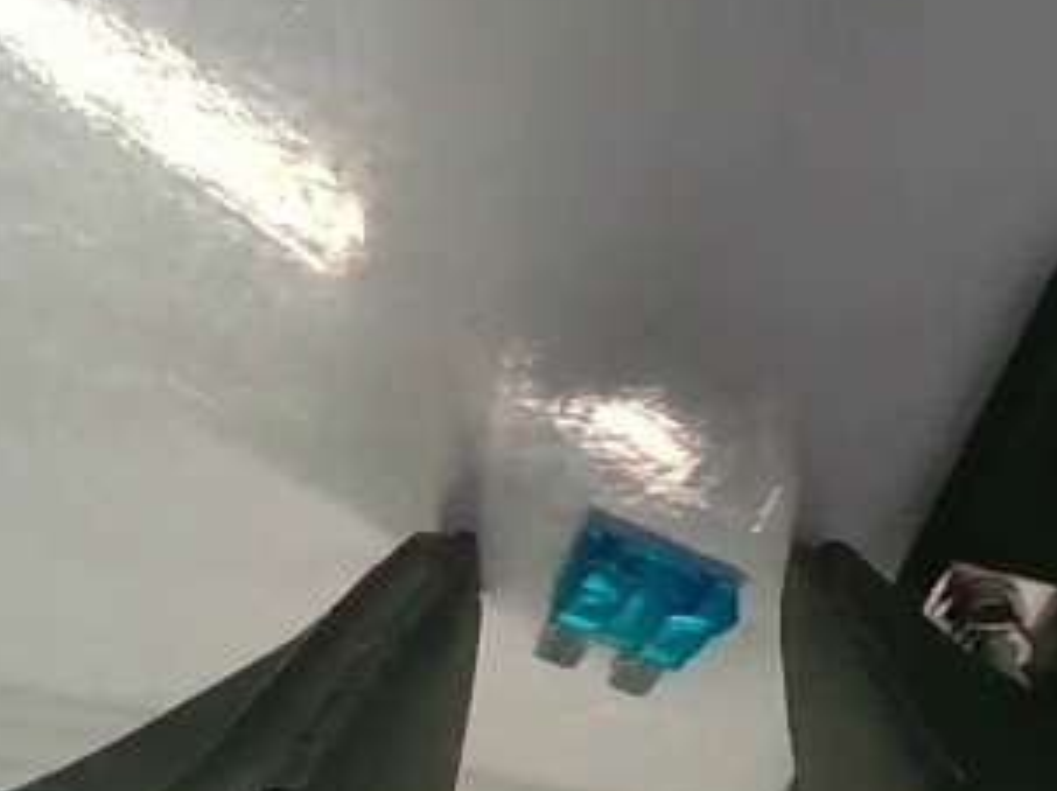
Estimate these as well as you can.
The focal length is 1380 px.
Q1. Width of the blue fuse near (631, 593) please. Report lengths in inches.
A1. 0.7 inches.

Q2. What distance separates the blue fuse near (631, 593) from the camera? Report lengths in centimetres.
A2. 14.9 centimetres.

